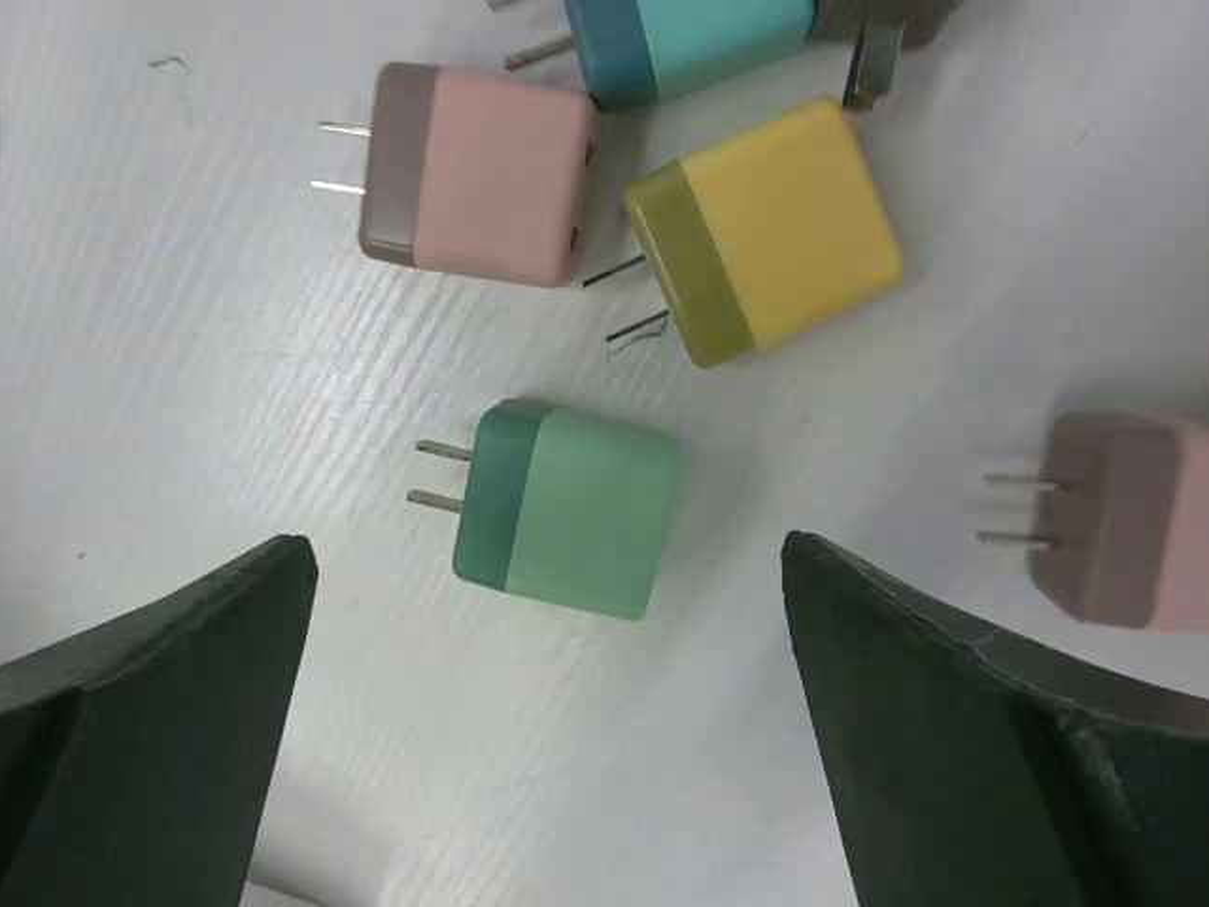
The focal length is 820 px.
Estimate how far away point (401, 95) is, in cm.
16.5
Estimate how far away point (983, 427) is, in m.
0.181
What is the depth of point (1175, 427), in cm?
15.3
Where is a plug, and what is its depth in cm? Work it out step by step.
Pixel: (569, 505)
Endpoints: (519, 596), (562, 408)
Apparent size = sqrt((562 - 519)^2 + (596 - 408)^2) = 193 px
Real size: about 4.2 cm
Depth = focal length * real size / apparent size = 820 * 4.2 / 193 = 17.8 cm
